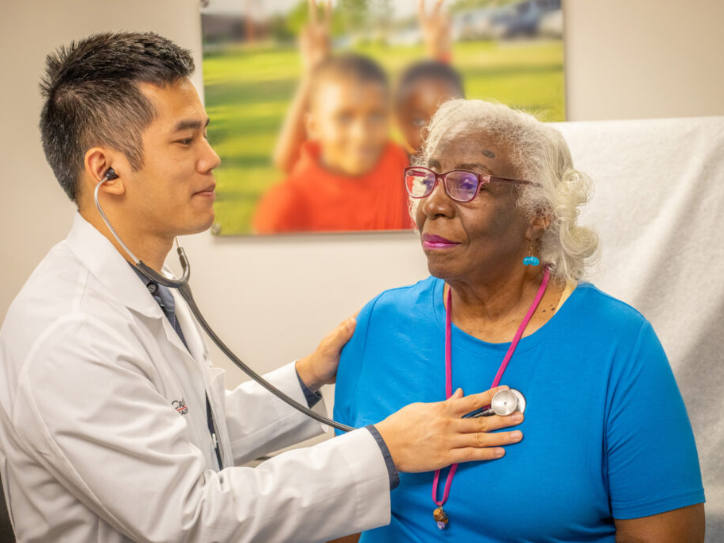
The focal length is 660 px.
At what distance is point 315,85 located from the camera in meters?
2.14

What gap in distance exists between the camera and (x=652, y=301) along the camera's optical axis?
1.66 meters

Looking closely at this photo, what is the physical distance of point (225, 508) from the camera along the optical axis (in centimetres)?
100

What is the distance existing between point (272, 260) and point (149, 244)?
1022mm

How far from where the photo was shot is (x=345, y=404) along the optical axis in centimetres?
134

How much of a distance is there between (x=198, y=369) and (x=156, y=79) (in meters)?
0.54

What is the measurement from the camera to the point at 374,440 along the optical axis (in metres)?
1.06

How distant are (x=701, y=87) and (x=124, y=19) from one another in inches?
73.2

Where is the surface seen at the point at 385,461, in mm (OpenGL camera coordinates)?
(38, -305, -1057)

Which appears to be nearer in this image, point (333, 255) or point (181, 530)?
point (181, 530)

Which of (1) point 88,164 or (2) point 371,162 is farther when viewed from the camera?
(2) point 371,162

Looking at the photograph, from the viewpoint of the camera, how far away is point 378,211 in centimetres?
214

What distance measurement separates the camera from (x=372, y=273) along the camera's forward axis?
2183mm

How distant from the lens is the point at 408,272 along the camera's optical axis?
217 centimetres

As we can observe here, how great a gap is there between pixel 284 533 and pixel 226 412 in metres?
0.47

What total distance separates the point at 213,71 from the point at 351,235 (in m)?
0.71

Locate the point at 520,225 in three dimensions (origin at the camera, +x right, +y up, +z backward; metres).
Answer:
(0.29, 0.08, -1.18)

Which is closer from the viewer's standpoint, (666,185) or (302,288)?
(666,185)

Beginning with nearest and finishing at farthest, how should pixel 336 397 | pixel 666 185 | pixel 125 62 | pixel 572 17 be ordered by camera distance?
pixel 125 62
pixel 336 397
pixel 666 185
pixel 572 17

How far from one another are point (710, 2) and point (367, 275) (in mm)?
1324

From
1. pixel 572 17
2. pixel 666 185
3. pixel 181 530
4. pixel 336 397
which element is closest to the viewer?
pixel 181 530

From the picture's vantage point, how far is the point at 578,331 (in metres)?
1.08

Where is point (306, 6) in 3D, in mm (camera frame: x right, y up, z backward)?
(-180, 856, -2132)
